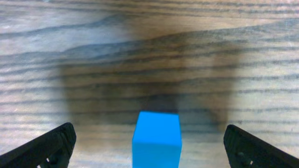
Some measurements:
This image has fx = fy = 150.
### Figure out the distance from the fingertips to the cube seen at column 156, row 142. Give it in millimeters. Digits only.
22

